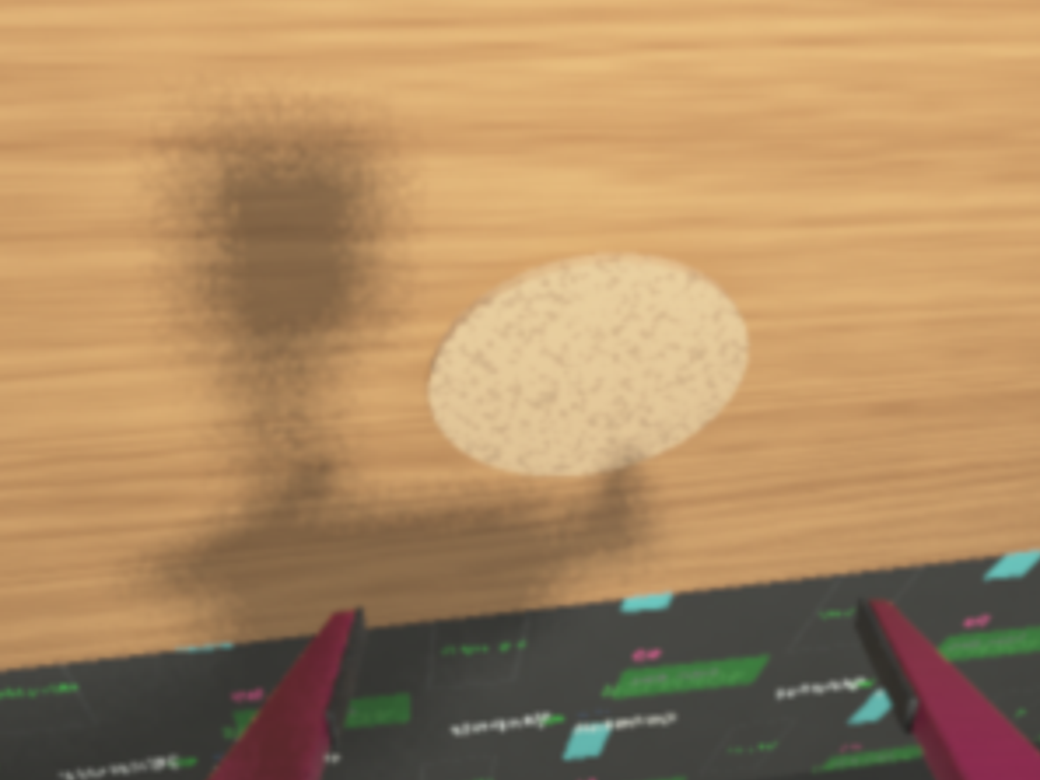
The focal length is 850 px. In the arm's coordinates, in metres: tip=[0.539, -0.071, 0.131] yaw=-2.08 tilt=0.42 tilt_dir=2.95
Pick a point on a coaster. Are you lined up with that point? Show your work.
Coaster: pixel (586, 365)
Going straight down, the gripper lands at: (525, 198)
Offset right in the image ≈ 0.017 m
Offset up in the image ≈ -0.064 m
Image right, in the arm's axes = (cos(yaw), sin(yaw)) = (cos(-2.08), sin(-2.08)) = (-0.487, -0.873)
Image up, in the arm's axes = (-sin(yaw), cos(yaw)) = (0.873, -0.487)
Move = offset right * image right + offset up * image up = 0.017 * (-0.487, -0.873) + (-0.064) * (0.873, -0.487) = (-0.064, 0.016) m
New position = tip + move = (0.539, -0.071) + (-0.064, 0.016) = (0.475, -0.055) m
Distance to move = sqrt((-0.064)^2 + 0.016^2) = 0.066 m
Lined up (within 0.02 m)? 0.066 >= 0.02, so no
